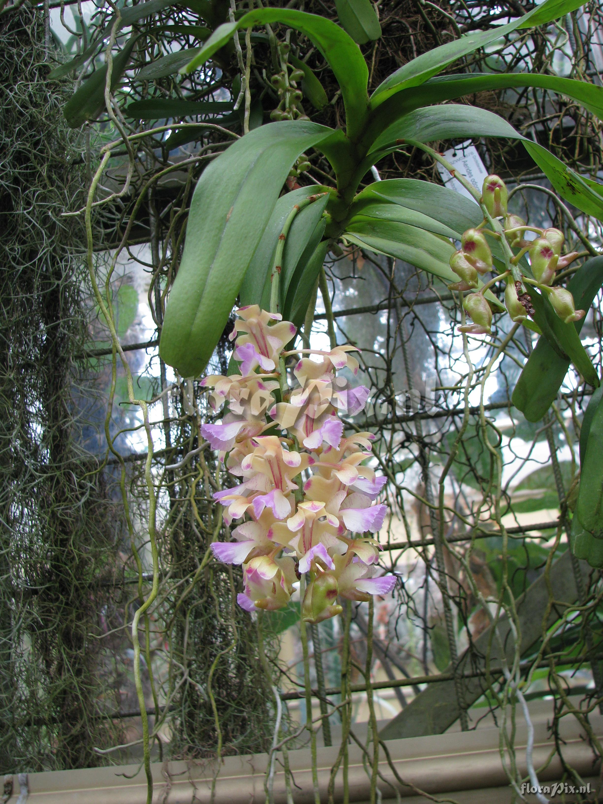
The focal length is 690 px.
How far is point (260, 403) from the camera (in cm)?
43.7
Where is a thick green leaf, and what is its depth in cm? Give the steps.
Location: (227, 236)
Opposite edges: (169, 364), (277, 123)
Size in pixels = sqrt((277 - 169)**2 + (364 - 123)**2) = 264 px
Physical size ~ 17.7 cm
Distance from the camera = focal length * physical size / size in pixels = 690 * 17.7 / 264 = 46.3 cm
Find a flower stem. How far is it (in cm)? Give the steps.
Location: (281, 249)
Opposite edges: (270, 311), (309, 195)
Size in pixels = sqrt((309 - 270)**2 + (311 - 195)**2) = 122 px
Physical size ~ 8.8 cm
Distance from the camera = focal length * physical size / size in pixels = 690 * 8.8 / 122 = 49.8 cm
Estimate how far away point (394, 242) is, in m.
0.620
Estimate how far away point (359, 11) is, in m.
0.692
